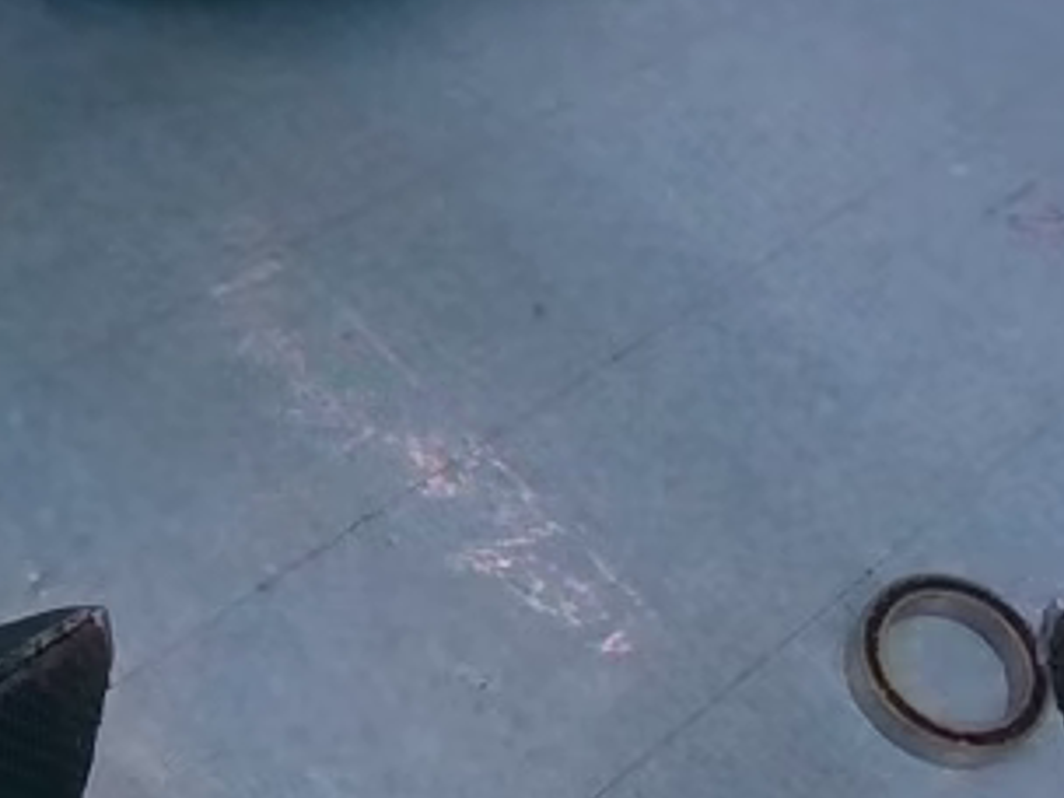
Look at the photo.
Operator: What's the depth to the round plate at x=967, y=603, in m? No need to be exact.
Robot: roughly 0.15 meters
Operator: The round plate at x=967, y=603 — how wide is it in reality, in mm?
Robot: roughly 20 millimeters
